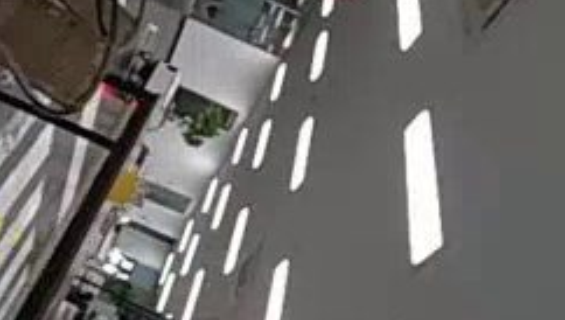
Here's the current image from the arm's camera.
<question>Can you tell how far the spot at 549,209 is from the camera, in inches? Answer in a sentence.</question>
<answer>Relative to the camera, the spot at 549,209 sits at a depth of 98.2 in.</answer>
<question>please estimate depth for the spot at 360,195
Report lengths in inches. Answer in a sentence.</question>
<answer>In this image, the depth of the spot at 360,195 is roughly 180.7 in.</answer>
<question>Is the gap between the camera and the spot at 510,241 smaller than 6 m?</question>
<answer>yes</answer>
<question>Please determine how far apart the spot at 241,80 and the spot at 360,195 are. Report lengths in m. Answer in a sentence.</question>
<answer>Measured point to point, the spot at 241,80 and the spot at 360,195 are 7.849 m apart.</answer>
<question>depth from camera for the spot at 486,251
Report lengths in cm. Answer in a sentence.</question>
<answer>The camera sees the spot at 486,251 at a depth of 278.9 cm.</answer>
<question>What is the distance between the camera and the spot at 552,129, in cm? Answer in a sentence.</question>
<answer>The spot at 552,129 has a depth from the camera of 267.7 cm.</answer>
